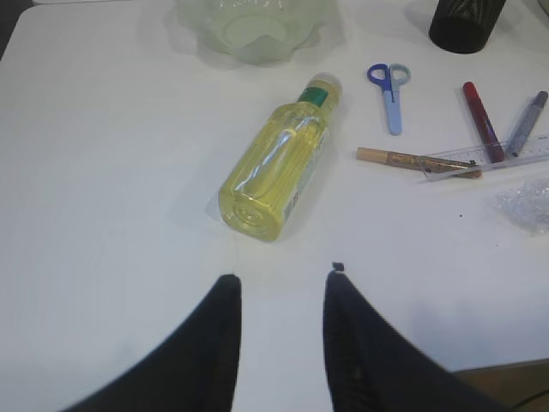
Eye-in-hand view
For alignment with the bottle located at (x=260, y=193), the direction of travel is left.
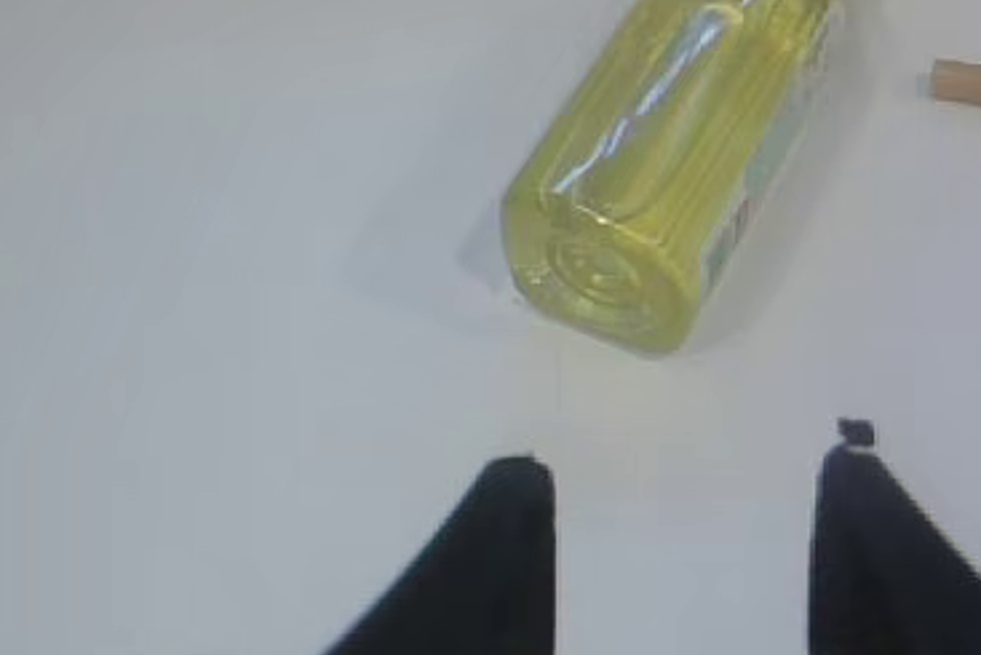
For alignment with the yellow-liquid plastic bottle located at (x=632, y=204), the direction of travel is left.
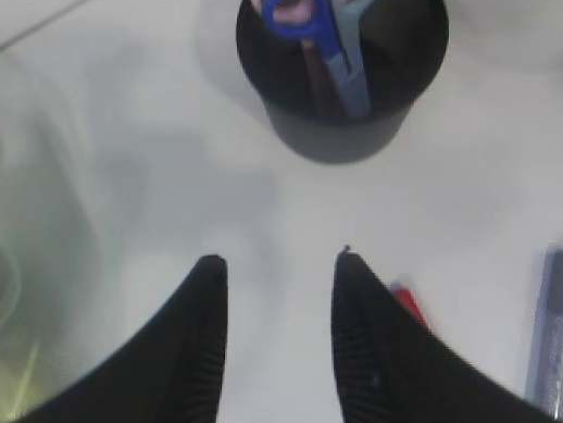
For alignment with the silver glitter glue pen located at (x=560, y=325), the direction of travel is right.
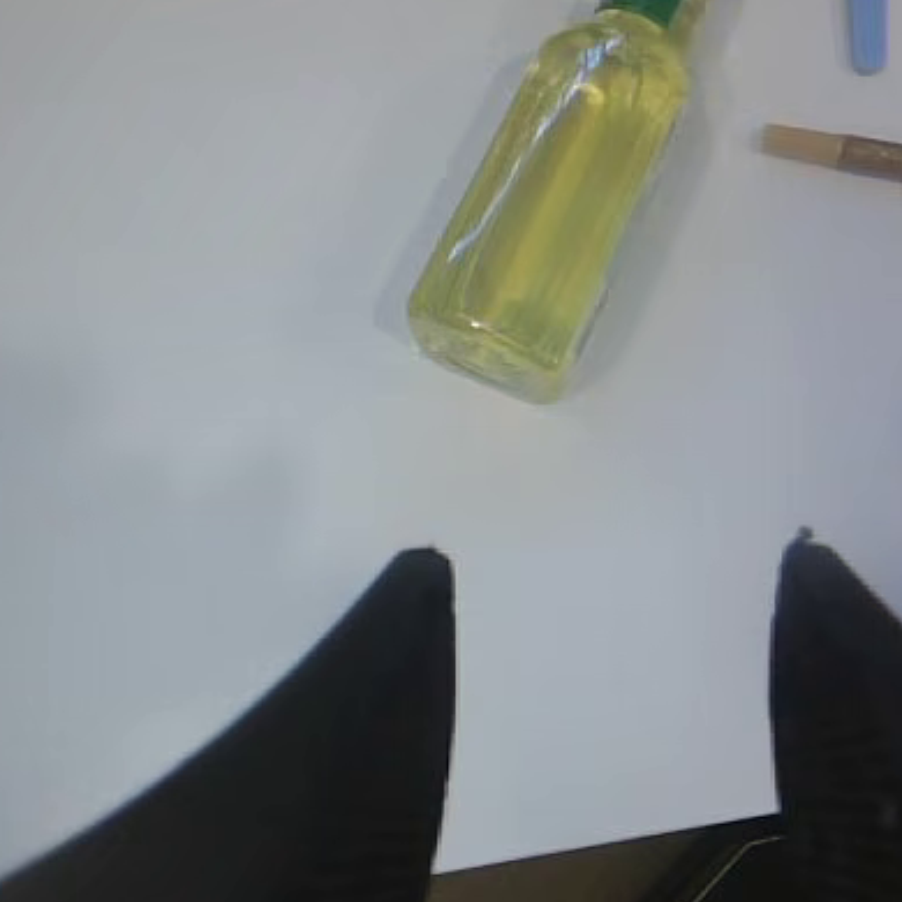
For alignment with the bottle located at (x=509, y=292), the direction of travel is left.
